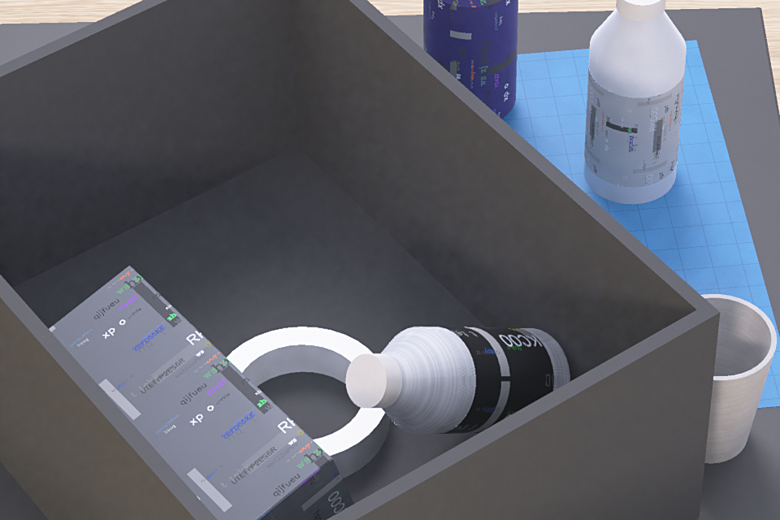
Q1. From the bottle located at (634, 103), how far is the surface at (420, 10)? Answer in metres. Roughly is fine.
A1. 1.2

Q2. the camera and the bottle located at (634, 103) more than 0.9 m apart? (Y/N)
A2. Y

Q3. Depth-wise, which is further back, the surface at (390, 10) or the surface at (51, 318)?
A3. surface at (390, 10)

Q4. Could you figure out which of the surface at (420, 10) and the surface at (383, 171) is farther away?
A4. surface at (420, 10)

